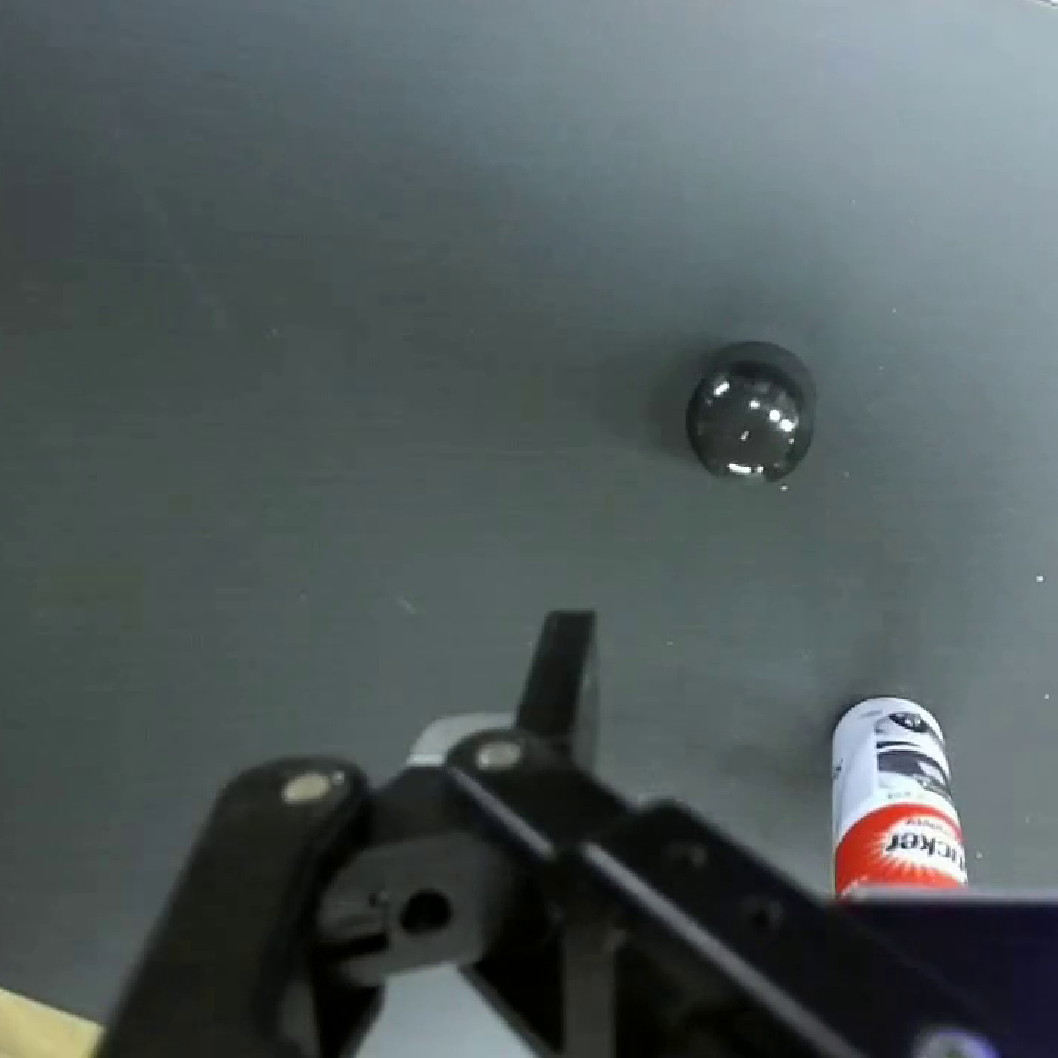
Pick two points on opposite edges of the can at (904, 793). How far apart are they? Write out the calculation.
Physical size ~ 4.9 cm
Opposite edges: (833, 798), (950, 790)
Size in the image = sqrt((950 - 833)**2 + (798 - 790)**2) = 117 px
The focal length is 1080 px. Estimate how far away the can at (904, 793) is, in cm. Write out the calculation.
Depth = focal length * physical size / size in the image = 1080 * 4.9 / 117 = 45.2 cm
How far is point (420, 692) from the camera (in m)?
0.543
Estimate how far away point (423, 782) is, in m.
0.116
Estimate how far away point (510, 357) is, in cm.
47.4
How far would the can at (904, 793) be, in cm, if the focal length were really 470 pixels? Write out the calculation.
Depth = focal length * physical size / size in the image = 470 * 4.9 / 117 = 19.7 cm
